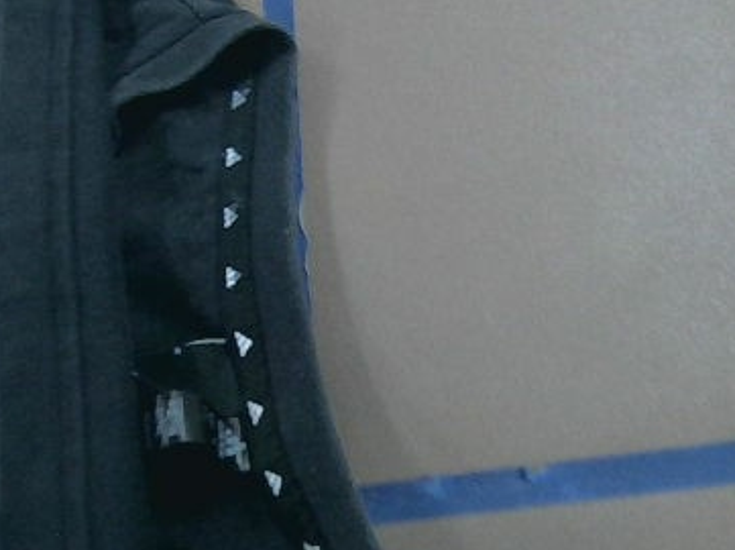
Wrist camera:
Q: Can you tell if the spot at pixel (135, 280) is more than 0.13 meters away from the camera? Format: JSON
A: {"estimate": true}
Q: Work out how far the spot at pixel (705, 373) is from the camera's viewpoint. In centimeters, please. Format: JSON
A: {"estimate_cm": 21.5}
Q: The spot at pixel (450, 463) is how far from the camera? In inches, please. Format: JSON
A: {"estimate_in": 8.4}
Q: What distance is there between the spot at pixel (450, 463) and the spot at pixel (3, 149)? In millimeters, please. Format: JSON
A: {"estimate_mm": 143}
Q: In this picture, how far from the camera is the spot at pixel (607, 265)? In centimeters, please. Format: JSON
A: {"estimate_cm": 23.3}
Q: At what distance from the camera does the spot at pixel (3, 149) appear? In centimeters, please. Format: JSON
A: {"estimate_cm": 25.1}
